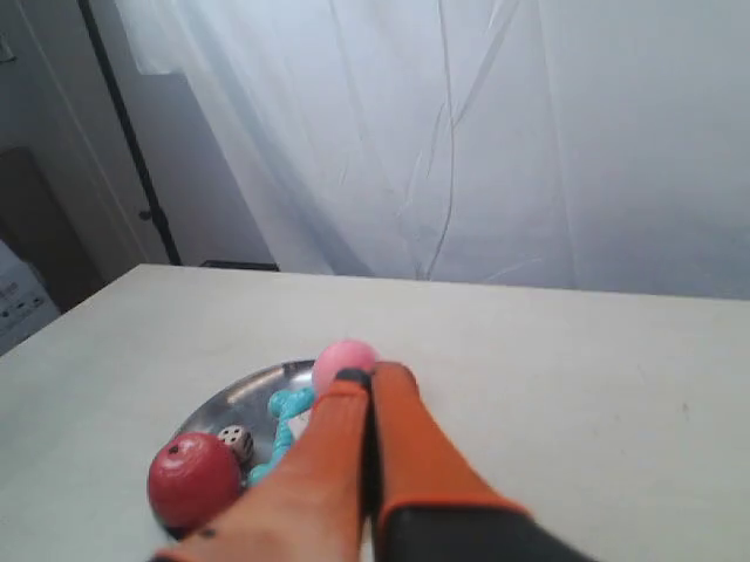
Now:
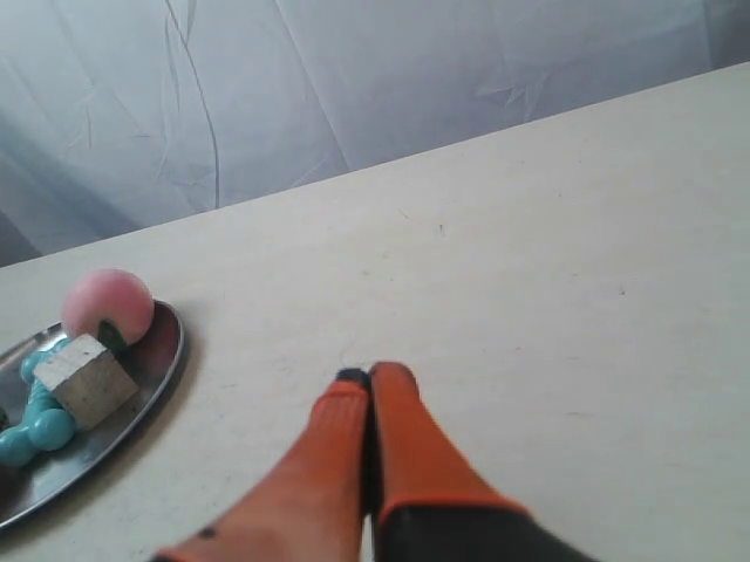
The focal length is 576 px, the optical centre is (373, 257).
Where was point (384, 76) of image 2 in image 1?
[640, 200]
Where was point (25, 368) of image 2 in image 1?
[273, 402]
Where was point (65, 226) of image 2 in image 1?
[298, 242]
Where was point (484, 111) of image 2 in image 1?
[741, 260]
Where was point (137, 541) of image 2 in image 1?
out of view
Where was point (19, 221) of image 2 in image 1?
[264, 228]
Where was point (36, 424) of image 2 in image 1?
hidden
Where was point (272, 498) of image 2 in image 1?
on the gripper
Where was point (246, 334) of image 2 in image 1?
[463, 447]
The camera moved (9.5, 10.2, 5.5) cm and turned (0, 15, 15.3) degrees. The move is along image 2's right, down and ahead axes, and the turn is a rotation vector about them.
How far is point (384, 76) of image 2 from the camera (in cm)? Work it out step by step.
Match in image 1: (640, 200)
Lens distortion: small
With the camera's turn undone = (640, 200) rotated by (0, -15, -15.3) degrees = (453, 160)
Parallax in y = 160 - 76 = 84 px
Pixels from centre = 160 - 257 = -97 px
Depth = (focal length * move down - pixels from centre * move ahead) / parallax = (576 * 10.2 - (-97) * 5.5) / 84 = (5875.2 - (-533.5)) / 84 = 6408.7 / 84 = 76.3 cm
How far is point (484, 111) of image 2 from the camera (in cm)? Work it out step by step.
Match in image 1: (741, 260)
Lens distortion: small
With the camera's turn undone = (741, 260) rotated by (0, -15, -15.3) degrees = (547, 192)
Parallax in y = 192 - 111 = 81 px
Pixels from centre = 192 - 257 = -65 px
Depth = (focal length * move down - pixels from centre * move ahead) / parallax = (576 * 10.2 - (-65) * 5.5) / 81 = (5875.2 - (-357.5)) / 81 = 6232.7 / 81 = 76.9 cm
